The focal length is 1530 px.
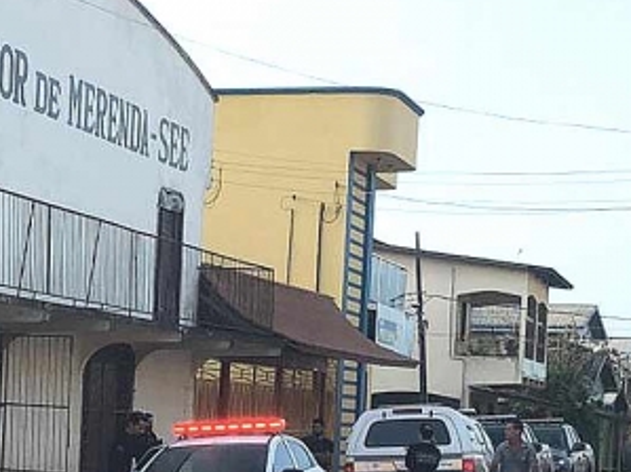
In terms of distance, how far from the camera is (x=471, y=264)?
52.8 meters

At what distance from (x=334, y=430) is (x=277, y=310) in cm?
776

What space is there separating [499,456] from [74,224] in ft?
21.4

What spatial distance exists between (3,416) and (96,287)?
2.29 metres

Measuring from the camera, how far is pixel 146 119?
2463 centimetres

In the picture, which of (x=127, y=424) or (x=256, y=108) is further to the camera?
(x=256, y=108)

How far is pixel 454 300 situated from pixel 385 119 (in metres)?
18.2

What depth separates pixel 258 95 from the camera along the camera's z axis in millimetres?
36693

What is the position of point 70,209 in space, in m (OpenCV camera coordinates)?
(-3.43, -0.37, 21.43)

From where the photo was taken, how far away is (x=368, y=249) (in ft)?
120

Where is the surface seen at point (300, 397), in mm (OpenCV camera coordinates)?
(-317, 3473, 32811)

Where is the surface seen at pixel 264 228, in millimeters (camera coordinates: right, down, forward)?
(-1188, -173, 35870)

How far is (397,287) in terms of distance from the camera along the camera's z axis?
41.2 m

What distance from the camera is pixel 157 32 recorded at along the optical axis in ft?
81.4

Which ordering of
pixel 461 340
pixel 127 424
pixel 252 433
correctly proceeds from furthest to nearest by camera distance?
pixel 461 340 > pixel 127 424 > pixel 252 433

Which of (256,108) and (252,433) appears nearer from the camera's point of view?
(252,433)

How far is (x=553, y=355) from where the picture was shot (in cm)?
6003

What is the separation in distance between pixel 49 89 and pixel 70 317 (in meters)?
3.50

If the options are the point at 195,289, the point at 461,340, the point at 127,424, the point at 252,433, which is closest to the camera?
the point at 252,433

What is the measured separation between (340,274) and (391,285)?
17.6 ft

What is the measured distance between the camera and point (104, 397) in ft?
77.5

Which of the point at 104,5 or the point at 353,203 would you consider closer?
the point at 104,5

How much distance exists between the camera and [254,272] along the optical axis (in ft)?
97.5
